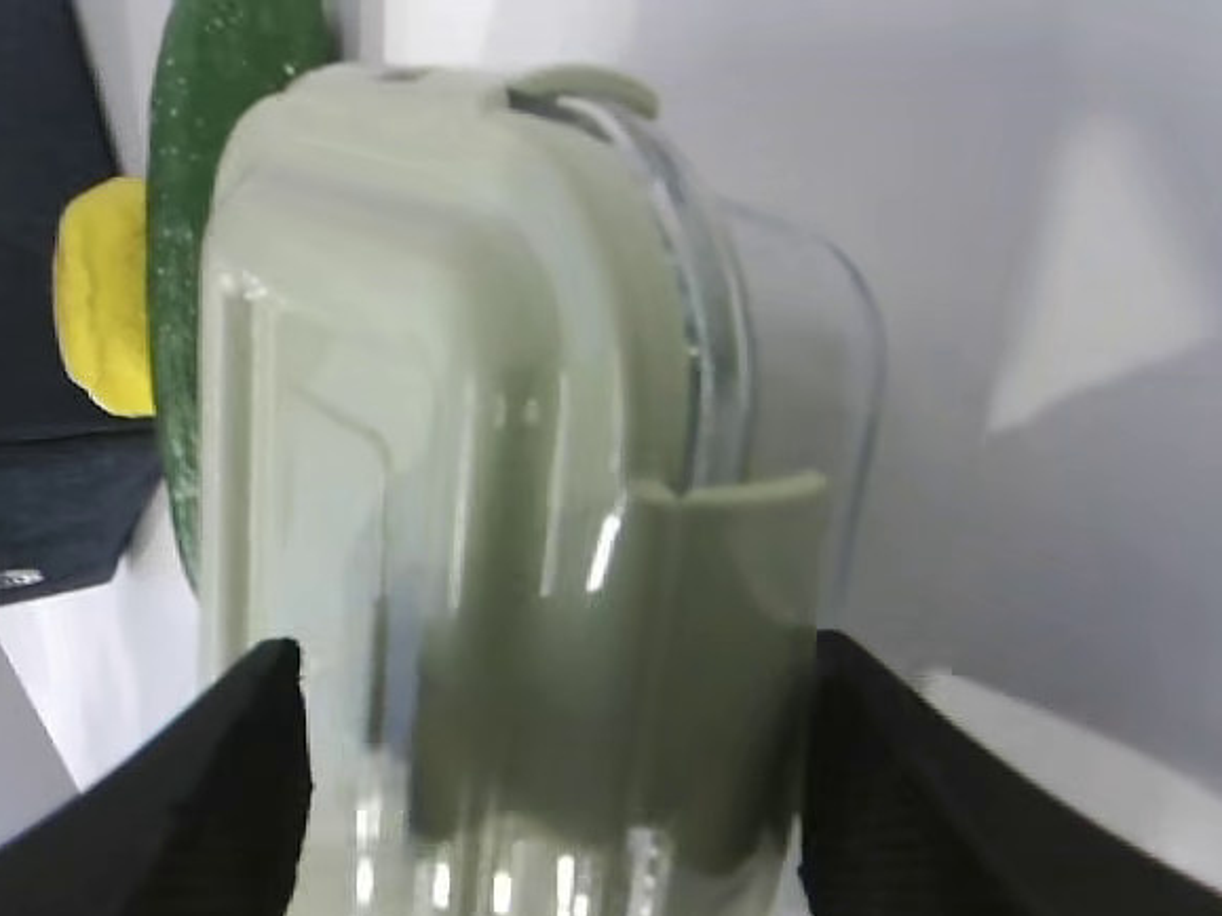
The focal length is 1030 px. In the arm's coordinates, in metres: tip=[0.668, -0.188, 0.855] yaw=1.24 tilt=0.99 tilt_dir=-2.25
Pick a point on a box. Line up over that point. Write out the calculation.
Box: at (505, 547)
Where the gripper would land: (541, 685)
Gap right in the image ≈ 0.012 m (measured in the arm's xy plane; from this camera angle, the point appears left of the landing spot)
Gap up in the image ≈ 0.020 m
Image right, in the arm's axes = (cos(yaw), sin(yaw)) = (cos(1.24), sin(1.24)) = (0.325, 0.946)
Image up, in the arm's axes = (-sin(yaw), cos(yaw)) = (-0.946, 0.325)
Move = gap right * image right + gap up * image up = 0.012 * (0.325, 0.946) + 0.020 * (-0.946, 0.325) = (-0.015, 0.018) m
Target = tip + move = (0.668, -0.188) + (-0.015, 0.018) = (0.653, -0.170) m
Distance to move = sqrt((-0.015)^2 + 0.018^2) = 0.023 m
Lined up before moving (within 0.02 m)? 0.023 >= 0.02, so no
